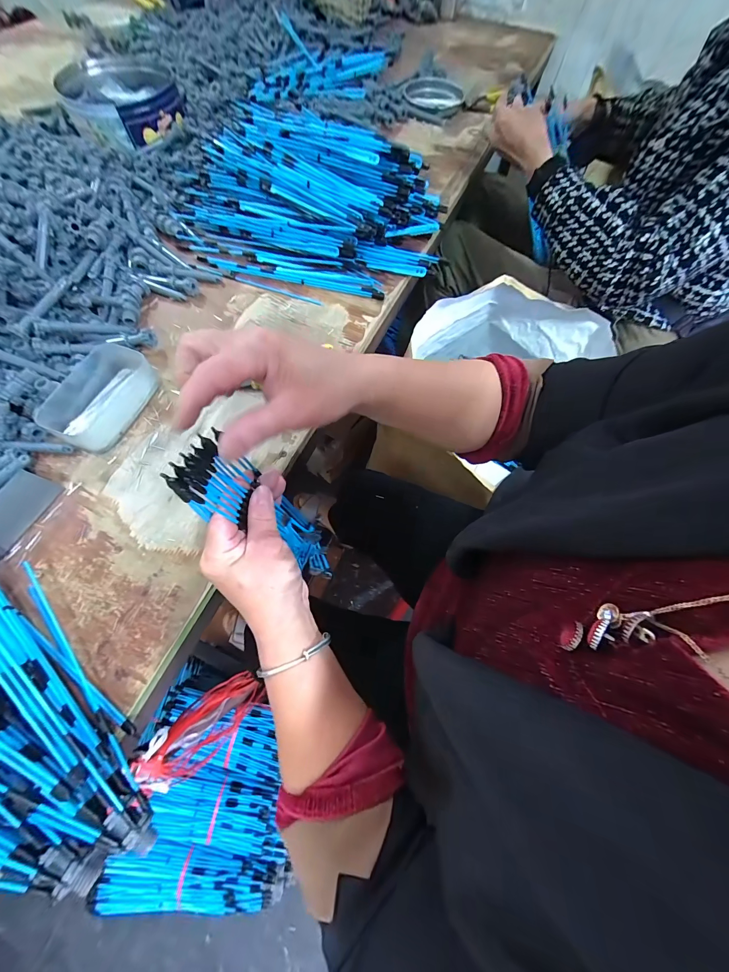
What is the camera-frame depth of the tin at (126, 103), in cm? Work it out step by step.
Edges: (61, 102), (183, 102)
Physical span across the view ≈ 22.5 cm
Apparent span = 183 − 61 = 122 px
Focal length ≈ 320 px
Depth = focal length × physical span ÷ apparent span = 320 × 22.5 ÷ 122 = 59.0 cm
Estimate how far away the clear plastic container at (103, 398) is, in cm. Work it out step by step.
Edges: (140, 353), (64, 442)
Physical span across the view ≈ 13.3 cm
Apparent span = √((140 − 64)² + (442 − 353)²) = 117 px
Depth = focal length × physical span ÷ apparent span = 320 × 13.3 ÷ 117 = 36.4 cm
